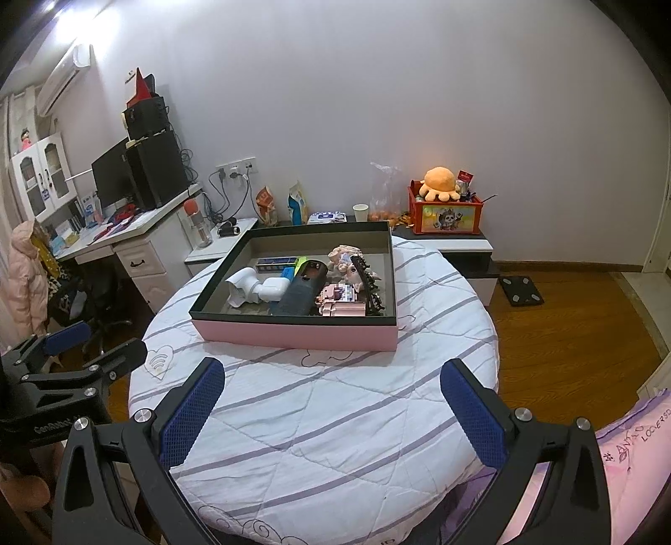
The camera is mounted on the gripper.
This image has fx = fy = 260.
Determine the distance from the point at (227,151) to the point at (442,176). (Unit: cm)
Looks like 106.7 cm.
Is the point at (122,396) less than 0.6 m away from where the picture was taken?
no
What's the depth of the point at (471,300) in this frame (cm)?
Somewhere near 34.3 cm.
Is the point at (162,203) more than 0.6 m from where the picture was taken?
yes
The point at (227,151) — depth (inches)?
45.5 in, roughly.
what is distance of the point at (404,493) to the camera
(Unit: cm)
Roughly 17.3 cm from the viewpoint.
